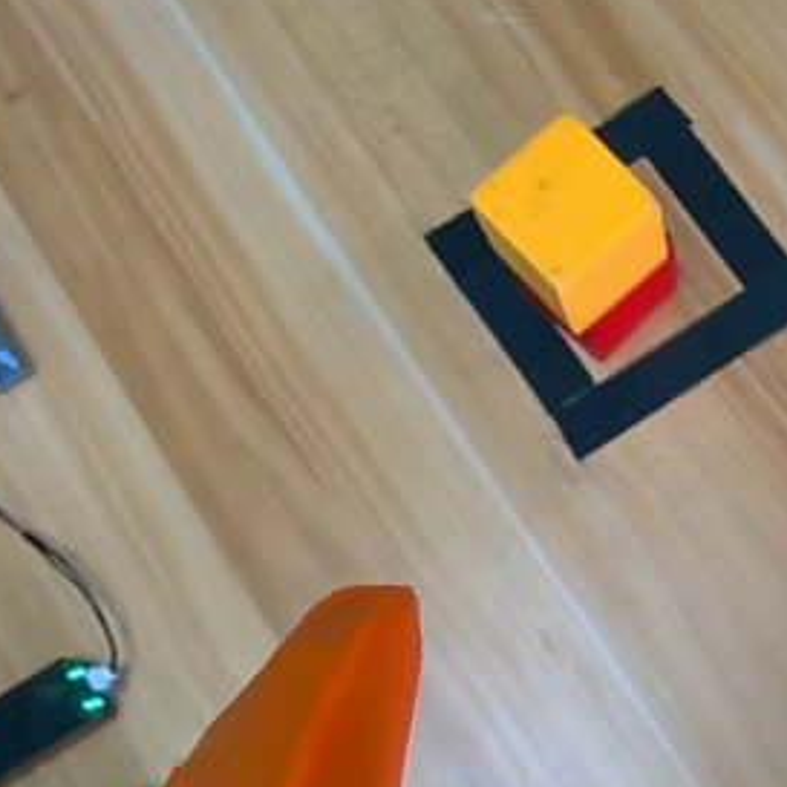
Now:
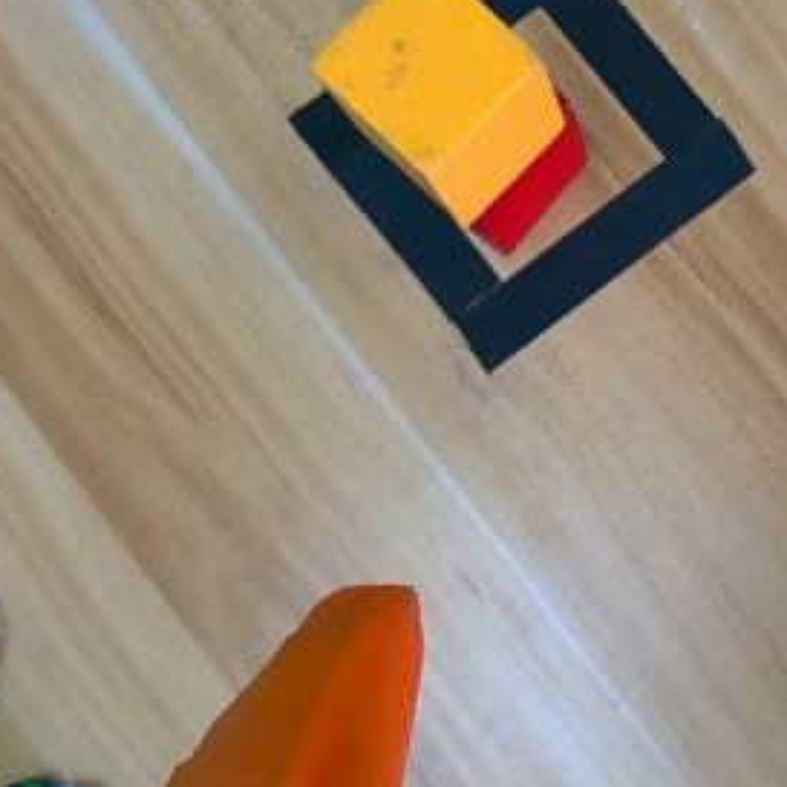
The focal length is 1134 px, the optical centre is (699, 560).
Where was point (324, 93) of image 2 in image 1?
[461, 218]
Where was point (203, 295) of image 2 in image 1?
[337, 380]
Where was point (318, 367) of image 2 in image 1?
[431, 447]
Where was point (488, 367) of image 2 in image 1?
[579, 455]
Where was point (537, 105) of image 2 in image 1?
[649, 237]
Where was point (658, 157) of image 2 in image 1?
[738, 287]
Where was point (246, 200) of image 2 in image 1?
[381, 302]
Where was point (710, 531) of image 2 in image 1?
[765, 611]
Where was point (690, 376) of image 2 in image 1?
[755, 475]
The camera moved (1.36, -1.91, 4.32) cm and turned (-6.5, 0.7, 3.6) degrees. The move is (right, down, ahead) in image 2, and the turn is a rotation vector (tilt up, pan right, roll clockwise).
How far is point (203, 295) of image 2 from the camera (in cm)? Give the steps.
In image 1: (337, 380)
Lens distortion: small
Corrected for the turn = (337, 380) rotated by (6.5, -0.7, -3.6) degrees = (298, 269)
Disparity in x = 298 - 203 = 95 px
Pixels from centre = 298 - 699 = -401 px
Depth = (focal length · move right - pixels from centre · move ahead) / disparity = (1134 · 1.36 - (-401) · 4.32) / 95 = (1542.24 - (-1732.32)) / 95 = 3274.56 / 95 = 34.5 cm
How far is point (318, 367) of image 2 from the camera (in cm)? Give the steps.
In image 1: (431, 447)
Lens distortion: small
Corrected for the turn = (431, 447) rotated by (6.5, -0.7, -3.6) degrees = (401, 333)
Disparity in x = 401 - 318 = 83 px
Pixels from centre = 401 - 699 = -298 px
Depth = (focal length · move right - pixels from centre · move ahead) / disparity = (1134 · 1.36 - (-298) · 4.32) / 83 = (1542.24 - (-1287.36)) / 83 = 2829.6 / 83 = 34.1 cm
